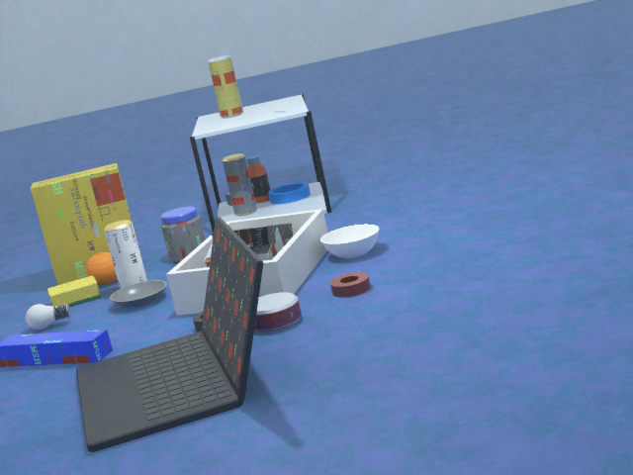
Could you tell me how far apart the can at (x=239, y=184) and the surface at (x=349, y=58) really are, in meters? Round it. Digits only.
3.0

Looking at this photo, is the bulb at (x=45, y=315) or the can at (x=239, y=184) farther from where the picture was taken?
can

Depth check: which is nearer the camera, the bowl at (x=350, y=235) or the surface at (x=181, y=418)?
surface at (x=181, y=418)

